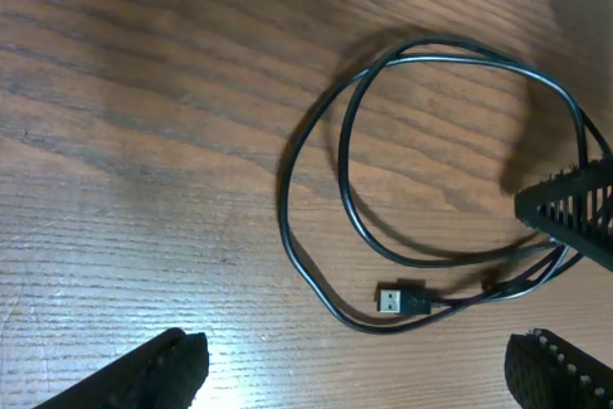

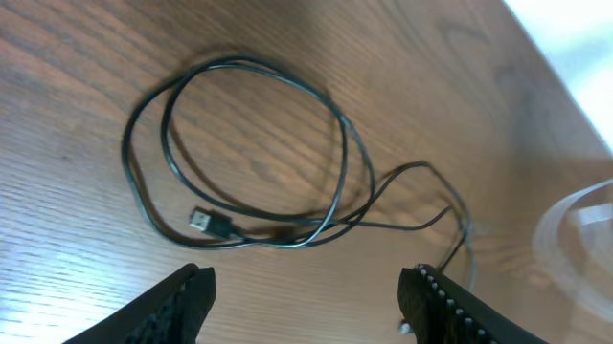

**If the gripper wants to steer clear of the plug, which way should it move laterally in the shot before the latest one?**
left

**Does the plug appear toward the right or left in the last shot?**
left

